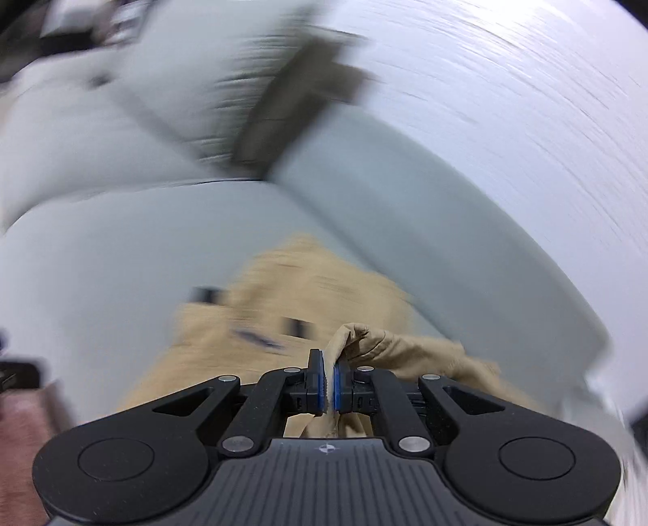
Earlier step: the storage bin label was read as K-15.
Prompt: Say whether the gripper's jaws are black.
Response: Yes, they are black.

Prompt: How far off is the grey sofa seat seen at <122, 250> from whoever took this picture (centimeters)?
Response: Around 31.9 centimeters.

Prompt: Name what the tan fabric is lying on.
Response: The grey sofa.

Prompt: Guess how far the point at <365, 134> is from the lens. (Unit: centimeters)
Response: Roughly 62.0 centimeters from the viewpoint.

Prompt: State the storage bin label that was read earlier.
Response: The storage bin label was K-15.

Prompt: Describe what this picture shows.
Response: A black two-jawed gripper pinches a piece of tan fabric in front of a light grey sofa with cushions, beside a white wall.

Prompt: The point at <223, 76> — depth (centimeters)?
Response: 54.9 centimeters from the camera.

